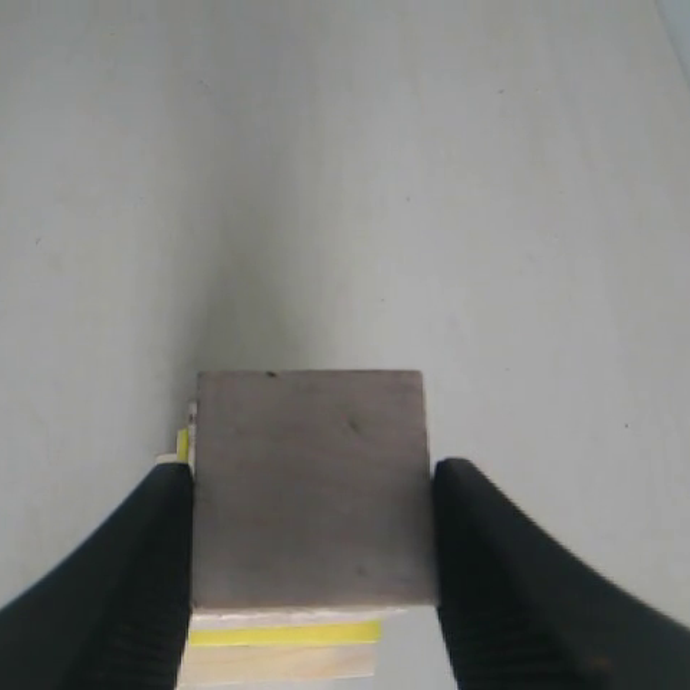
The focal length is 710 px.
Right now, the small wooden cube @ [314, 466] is 1.1 cm from the gripper tips.
